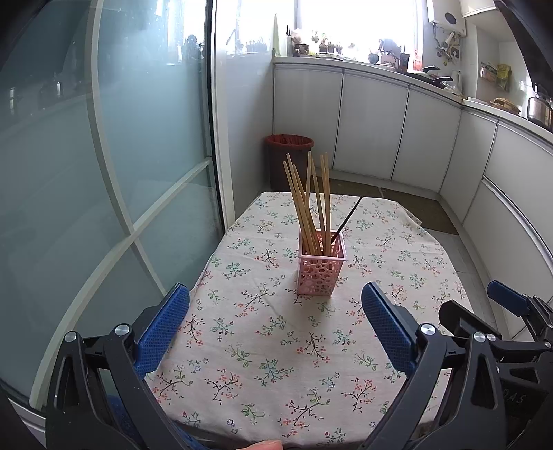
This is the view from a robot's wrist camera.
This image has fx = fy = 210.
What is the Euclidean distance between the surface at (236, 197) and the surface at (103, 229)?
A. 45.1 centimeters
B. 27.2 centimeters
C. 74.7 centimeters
C
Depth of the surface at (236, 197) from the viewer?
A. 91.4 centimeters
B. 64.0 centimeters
A
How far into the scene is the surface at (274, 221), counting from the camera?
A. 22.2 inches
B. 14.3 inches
A
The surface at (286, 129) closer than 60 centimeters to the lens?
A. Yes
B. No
B
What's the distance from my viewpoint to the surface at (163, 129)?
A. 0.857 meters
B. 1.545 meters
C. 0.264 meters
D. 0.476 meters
C
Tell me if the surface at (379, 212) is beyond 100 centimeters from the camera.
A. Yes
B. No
B
